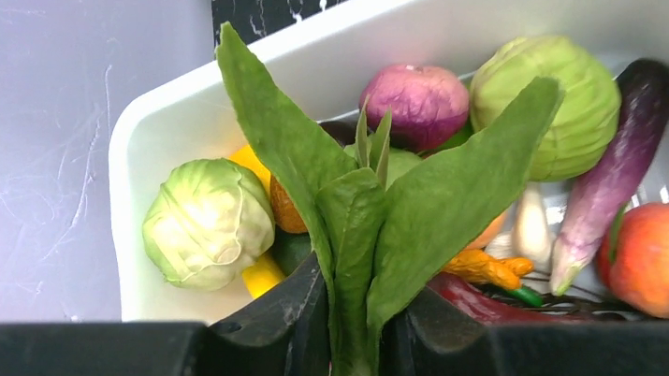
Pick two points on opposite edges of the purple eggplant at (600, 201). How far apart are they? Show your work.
Actual span ≈ 16.4 cm
Opposite edges: (563, 293), (658, 62)
Span in the image = √((658 - 563)² + (293 - 62)²) = 250 px
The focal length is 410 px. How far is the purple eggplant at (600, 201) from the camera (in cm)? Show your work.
Distance from the camera = focal length · actual span / span in the image = 410 · 16.4 / 250 = 26.9 cm
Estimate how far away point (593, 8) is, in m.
0.250
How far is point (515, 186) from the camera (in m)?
0.078
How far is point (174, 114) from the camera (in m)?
0.307
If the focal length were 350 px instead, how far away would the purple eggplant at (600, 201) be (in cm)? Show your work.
Distance from the camera = focal length · actual span / span in the image = 350 · 16.4 / 250 = 23.0 cm
